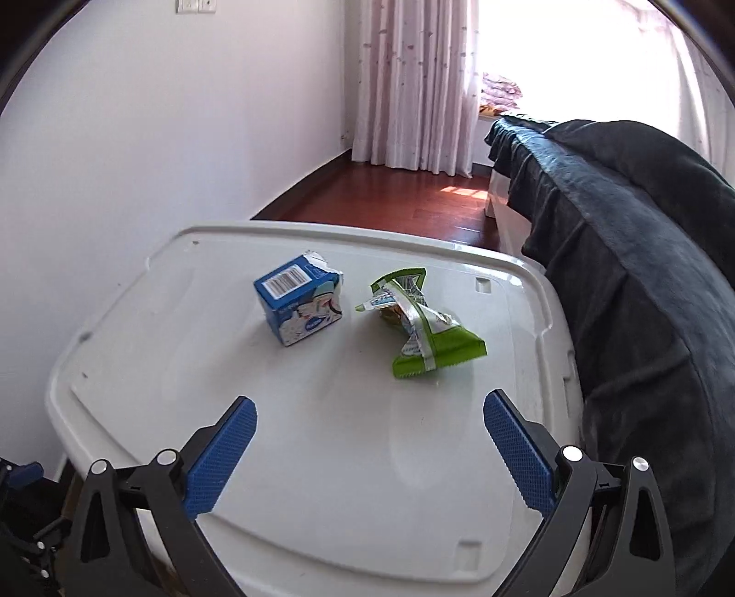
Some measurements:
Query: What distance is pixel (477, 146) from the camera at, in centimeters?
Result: 155.3
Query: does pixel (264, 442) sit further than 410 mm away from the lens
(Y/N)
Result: N
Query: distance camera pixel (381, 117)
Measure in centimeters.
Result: 147.8
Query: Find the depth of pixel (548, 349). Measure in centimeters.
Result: 24.8
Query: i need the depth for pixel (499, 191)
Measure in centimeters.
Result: 100.3
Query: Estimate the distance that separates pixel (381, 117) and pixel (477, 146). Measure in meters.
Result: 0.669
